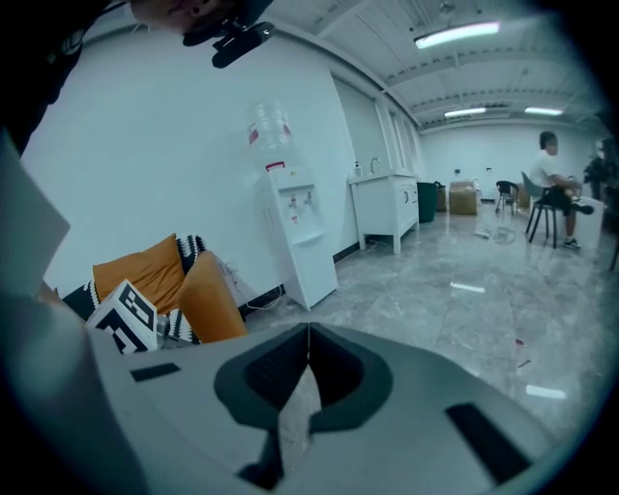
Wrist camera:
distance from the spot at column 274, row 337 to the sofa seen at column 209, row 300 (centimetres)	26
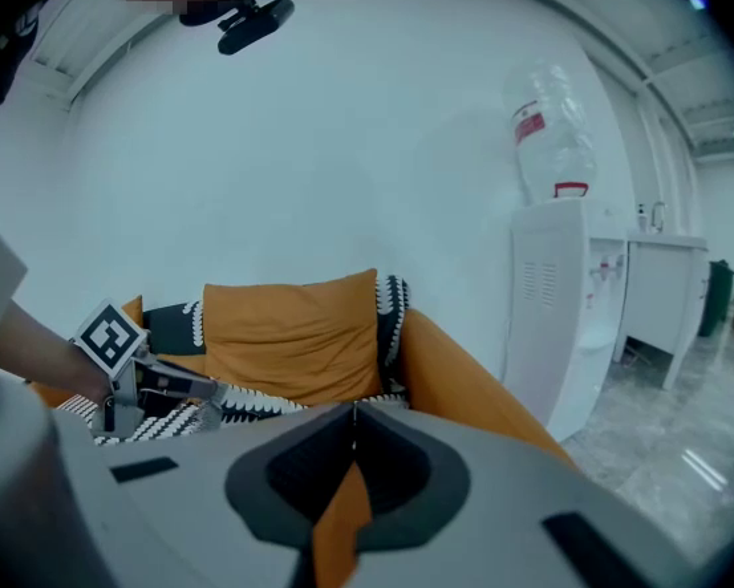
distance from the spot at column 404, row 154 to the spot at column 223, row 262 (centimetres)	71
